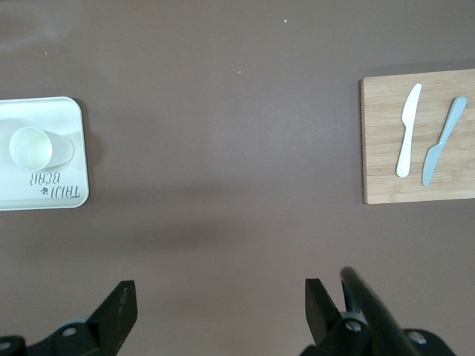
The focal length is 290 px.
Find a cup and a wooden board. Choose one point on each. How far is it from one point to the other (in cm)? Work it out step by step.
Cup: at (37, 148), depth: about 54.9 cm
Wooden board: at (384, 94), depth: about 52.9 cm
Offset across the image: about 66.7 cm
Depth offset = 54.9 - 52.9 = 2.0 cm
Straight-line distance = sqrt(offset across the image^2 + depth offset^2) = sqrt(66.7^2 + 2.0^2) = 66.7 cm
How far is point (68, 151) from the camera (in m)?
0.562
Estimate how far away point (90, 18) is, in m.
0.552
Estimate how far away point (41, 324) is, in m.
0.612
